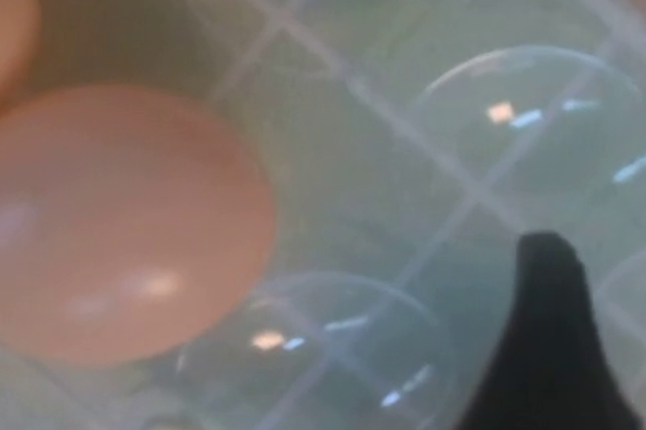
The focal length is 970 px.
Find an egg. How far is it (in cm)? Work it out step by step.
Pixel: (96, 227)
Opposite edges: (23, 106), (170, 346)
Size in the image = sqrt((170 - 23)**2 + (346 - 106)**2) = 281 px
Actual size ~ 4.2 cm
Distance = focal length * actual size / size in the image = 970 * 4.2 / 281 = 14.5 cm
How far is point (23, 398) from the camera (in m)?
0.18
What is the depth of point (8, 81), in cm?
14.6
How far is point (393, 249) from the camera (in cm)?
18.2
